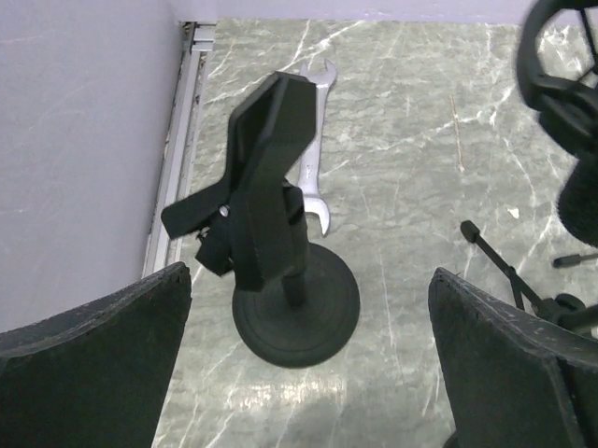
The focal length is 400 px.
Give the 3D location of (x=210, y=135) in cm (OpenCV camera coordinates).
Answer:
(-9.3, -9.4, 43.7)

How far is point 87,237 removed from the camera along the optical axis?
0.32m

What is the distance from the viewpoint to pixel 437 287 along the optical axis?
0.447 feet

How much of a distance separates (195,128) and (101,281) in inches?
7.56

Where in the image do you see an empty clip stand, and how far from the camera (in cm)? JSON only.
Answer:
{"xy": [299, 300], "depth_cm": 33.2}

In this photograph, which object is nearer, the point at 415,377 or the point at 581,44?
the point at 415,377

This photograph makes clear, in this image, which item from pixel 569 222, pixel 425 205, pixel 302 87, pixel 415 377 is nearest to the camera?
pixel 302 87

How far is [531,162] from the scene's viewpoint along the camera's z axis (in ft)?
1.34

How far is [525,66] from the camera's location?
0.365 feet

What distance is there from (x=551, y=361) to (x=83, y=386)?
9.2cm

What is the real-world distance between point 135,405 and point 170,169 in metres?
0.35

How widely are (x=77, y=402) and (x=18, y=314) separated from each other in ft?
0.66

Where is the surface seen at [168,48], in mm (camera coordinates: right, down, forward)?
(-152, -207, 483)

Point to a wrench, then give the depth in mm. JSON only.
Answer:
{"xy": [309, 170], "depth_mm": 410}

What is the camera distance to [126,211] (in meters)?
0.38

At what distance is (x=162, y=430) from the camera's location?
32.1 centimetres

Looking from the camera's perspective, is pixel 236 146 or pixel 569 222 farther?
pixel 569 222

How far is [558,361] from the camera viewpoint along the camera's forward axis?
6.6cm

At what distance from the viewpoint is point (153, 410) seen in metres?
0.12
